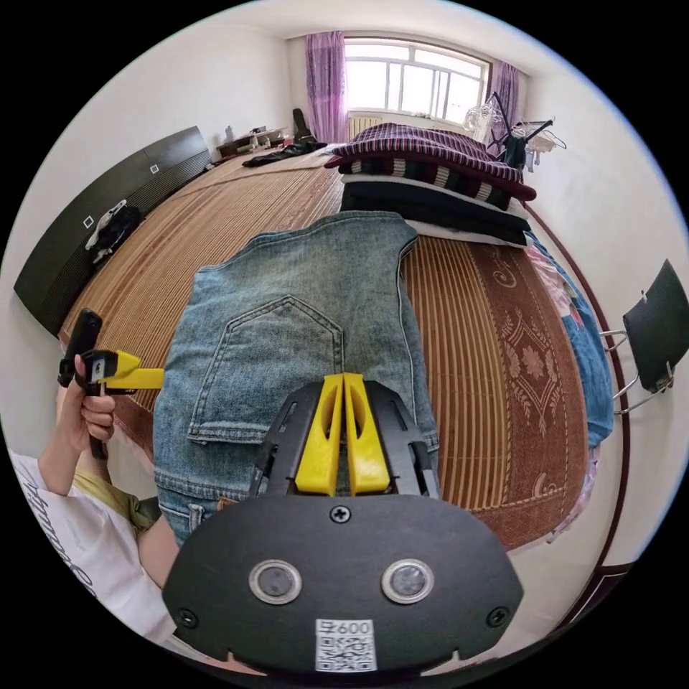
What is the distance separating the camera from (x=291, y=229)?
527 mm

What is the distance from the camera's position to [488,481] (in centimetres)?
23.1

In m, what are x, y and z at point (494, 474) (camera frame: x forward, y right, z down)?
(0.234, 0.239, 0.191)

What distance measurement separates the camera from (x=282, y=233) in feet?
1.31

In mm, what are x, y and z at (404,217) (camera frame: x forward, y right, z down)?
(484, 170, -385)

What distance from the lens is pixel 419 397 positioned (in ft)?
0.79

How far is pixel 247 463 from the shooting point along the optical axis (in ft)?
0.72

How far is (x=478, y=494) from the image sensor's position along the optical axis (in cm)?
22.4

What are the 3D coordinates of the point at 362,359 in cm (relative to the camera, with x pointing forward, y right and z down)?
(27.0, 2.5, 0.7)

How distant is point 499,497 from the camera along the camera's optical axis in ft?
0.71

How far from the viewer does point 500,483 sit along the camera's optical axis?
0.23m

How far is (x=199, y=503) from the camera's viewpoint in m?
0.19
